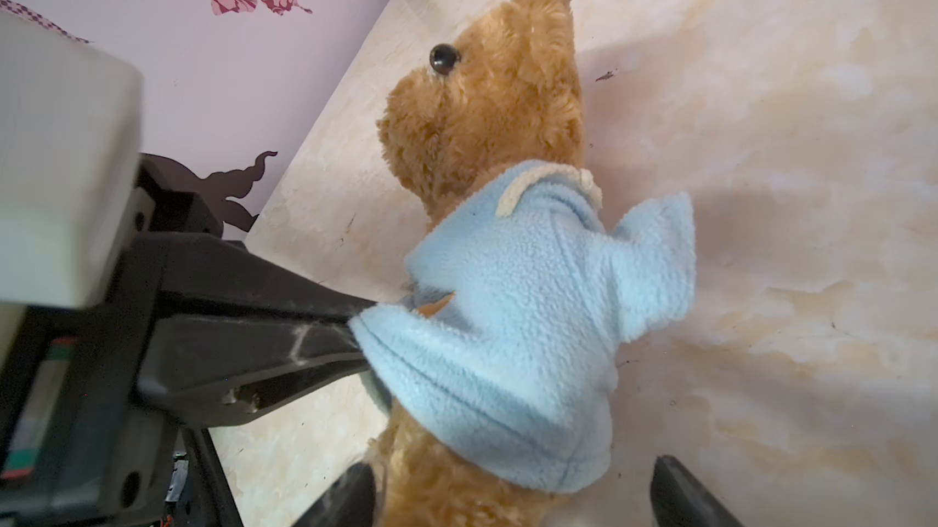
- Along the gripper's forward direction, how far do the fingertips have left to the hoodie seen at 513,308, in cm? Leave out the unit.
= 3.1
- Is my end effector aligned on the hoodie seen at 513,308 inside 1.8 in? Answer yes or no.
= yes
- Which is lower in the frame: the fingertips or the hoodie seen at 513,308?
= the fingertips
